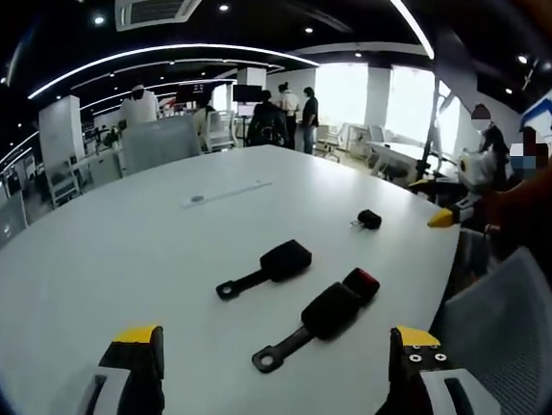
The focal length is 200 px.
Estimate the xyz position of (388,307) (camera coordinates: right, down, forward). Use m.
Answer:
(0.165, 0.140, 0.238)

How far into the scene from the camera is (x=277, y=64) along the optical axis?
196.75 inches

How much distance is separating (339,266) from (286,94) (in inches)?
158.91

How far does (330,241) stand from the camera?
377 mm

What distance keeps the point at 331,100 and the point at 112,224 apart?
17.511 ft

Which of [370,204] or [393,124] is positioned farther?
[393,124]

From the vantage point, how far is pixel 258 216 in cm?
45.1

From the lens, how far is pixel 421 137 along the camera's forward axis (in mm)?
3273

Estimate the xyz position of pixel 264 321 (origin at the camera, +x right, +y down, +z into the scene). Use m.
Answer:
(-0.014, 0.141, 0.226)

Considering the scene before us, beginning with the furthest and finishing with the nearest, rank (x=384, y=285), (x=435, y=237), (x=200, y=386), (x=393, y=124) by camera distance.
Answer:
(x=393, y=124), (x=435, y=237), (x=384, y=285), (x=200, y=386)

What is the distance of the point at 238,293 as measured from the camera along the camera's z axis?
26.4cm

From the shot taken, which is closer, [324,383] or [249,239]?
[324,383]

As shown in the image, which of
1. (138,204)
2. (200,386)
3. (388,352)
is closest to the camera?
(200,386)

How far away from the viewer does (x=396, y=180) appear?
84.73 inches

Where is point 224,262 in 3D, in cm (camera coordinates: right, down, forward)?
(-8.5, 8.9, 31.9)

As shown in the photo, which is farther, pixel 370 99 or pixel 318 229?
pixel 370 99

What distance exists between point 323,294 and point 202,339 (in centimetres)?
16.2

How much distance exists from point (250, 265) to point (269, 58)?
6019 mm

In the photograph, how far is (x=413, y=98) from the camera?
313.7 centimetres

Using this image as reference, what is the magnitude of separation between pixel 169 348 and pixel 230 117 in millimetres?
3155

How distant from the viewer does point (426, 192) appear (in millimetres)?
326

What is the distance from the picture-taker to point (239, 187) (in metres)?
0.599

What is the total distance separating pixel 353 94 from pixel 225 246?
5.063 meters
